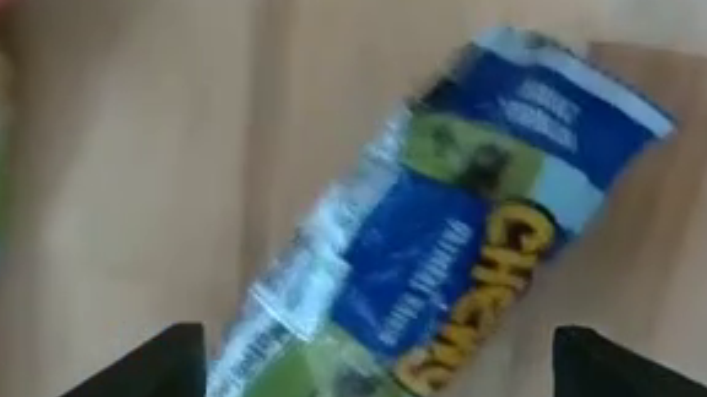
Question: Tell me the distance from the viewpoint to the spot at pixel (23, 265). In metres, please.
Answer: Looks like 0.146 metres.

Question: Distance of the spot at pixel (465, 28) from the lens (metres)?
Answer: Roughly 0.120 metres from the viewpoint.

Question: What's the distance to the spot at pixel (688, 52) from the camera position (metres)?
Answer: About 0.117 metres from the camera.

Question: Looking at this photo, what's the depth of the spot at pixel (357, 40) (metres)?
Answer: Its depth is about 0.123 metres.

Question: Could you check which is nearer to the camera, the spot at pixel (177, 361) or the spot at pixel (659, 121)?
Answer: The spot at pixel (177, 361) is closest.

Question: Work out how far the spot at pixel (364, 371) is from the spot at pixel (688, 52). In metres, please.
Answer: Somewhere around 0.065 metres.

